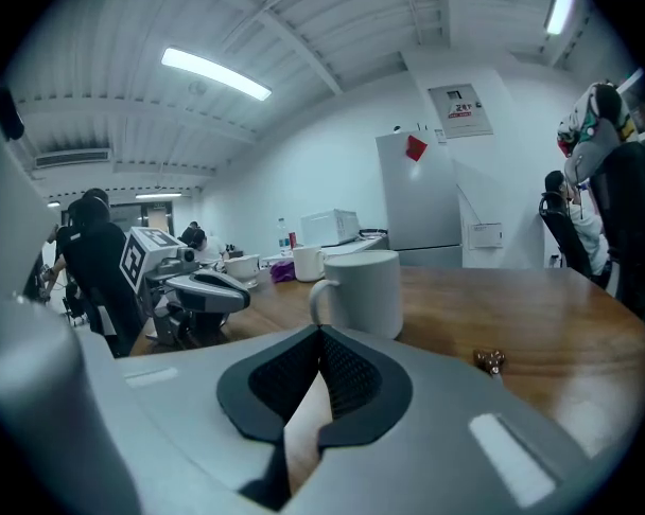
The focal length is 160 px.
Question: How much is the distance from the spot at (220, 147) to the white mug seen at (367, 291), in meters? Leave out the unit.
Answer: 3.76

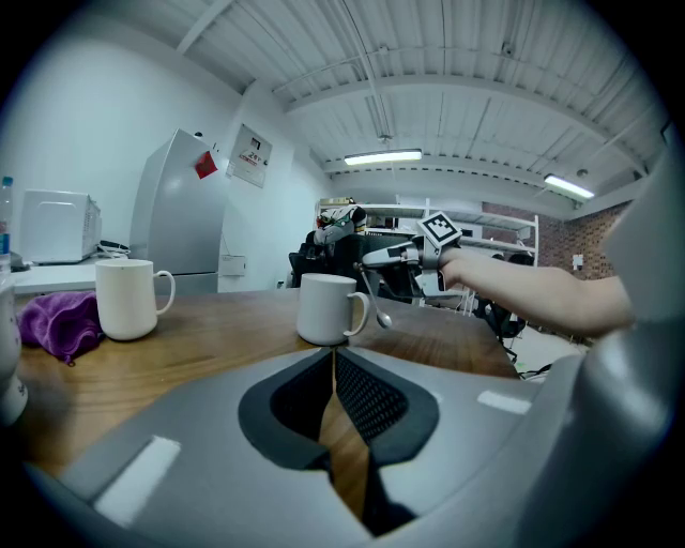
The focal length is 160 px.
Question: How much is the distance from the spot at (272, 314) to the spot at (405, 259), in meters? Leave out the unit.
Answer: 0.28

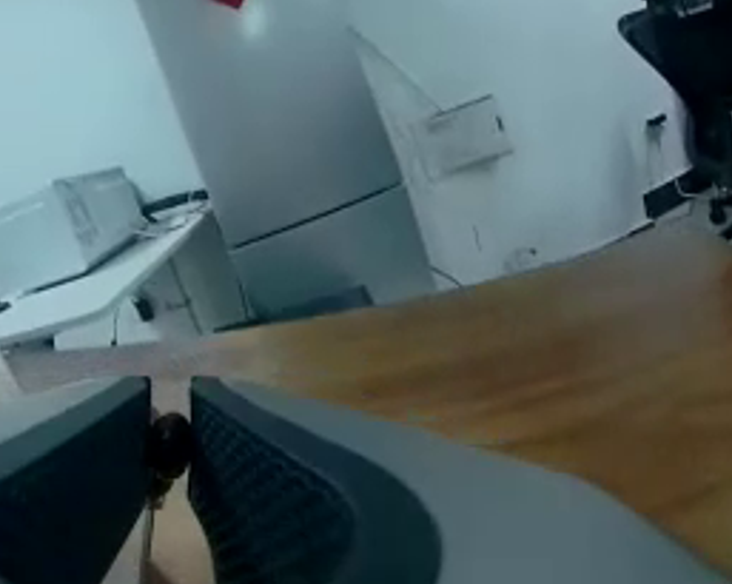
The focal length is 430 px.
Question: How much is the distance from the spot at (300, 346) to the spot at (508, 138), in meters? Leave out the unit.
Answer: 1.32

